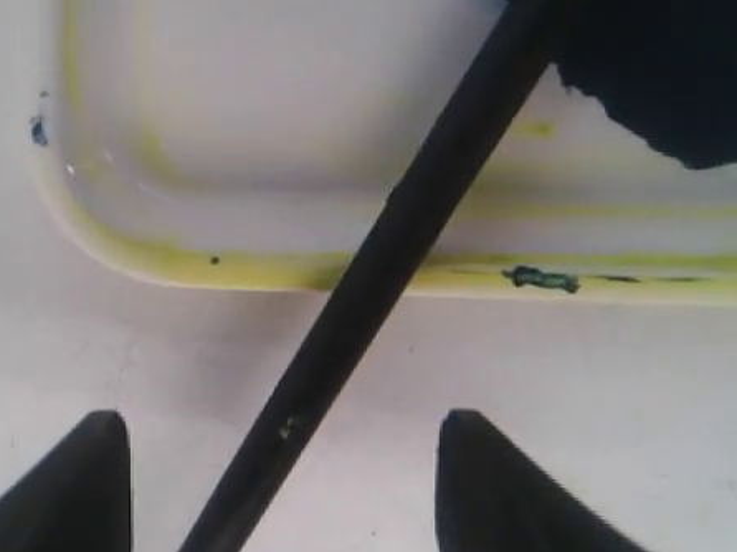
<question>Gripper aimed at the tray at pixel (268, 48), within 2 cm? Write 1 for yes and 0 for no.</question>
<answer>0</answer>
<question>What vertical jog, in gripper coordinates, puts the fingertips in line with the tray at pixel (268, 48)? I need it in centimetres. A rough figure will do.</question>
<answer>In the tool frame, the vertical correction needed to align with the tray at pixel (268, 48) is 5 cm up.</answer>
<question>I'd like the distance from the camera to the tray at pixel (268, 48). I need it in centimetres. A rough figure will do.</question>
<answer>From the viewpoint of this photo, the tray at pixel (268, 48) is 17 cm away.</answer>
